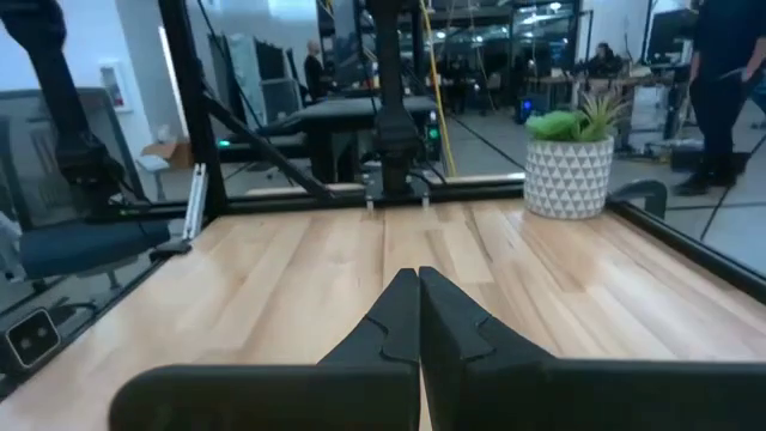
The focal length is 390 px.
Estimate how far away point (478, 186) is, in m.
0.799
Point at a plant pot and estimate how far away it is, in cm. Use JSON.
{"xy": [567, 165], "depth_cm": 60.3}
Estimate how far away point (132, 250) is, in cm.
153.5
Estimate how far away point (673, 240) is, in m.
0.514
